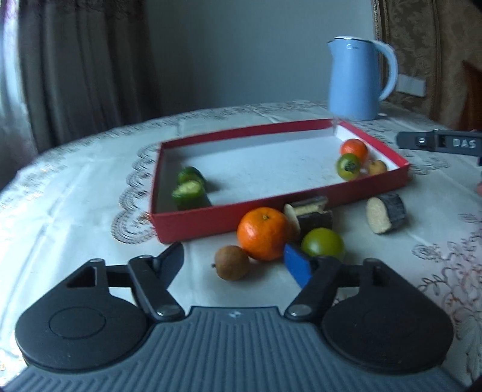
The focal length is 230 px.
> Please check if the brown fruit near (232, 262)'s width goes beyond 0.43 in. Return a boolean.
True
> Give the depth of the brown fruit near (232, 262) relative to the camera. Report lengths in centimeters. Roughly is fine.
Maybe 15 cm.
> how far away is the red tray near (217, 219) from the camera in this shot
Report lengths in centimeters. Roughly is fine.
It's roughly 19 cm from the lens.
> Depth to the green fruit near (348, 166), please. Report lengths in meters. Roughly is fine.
About 0.24 m.
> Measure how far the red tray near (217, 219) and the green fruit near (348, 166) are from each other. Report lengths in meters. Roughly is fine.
Approximately 0.17 m.
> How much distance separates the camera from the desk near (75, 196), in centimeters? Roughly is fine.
Maybe 28 cm.
